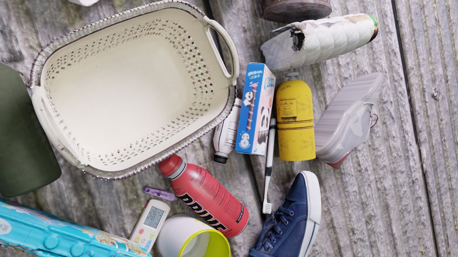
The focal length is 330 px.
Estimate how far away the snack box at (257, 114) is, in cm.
58.3
